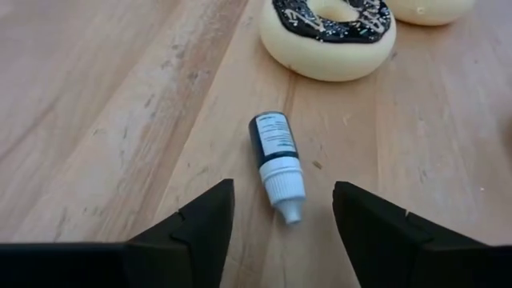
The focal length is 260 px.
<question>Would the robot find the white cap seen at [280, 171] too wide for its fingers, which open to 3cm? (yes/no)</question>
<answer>no</answer>
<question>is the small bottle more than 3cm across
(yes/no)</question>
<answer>no</answer>
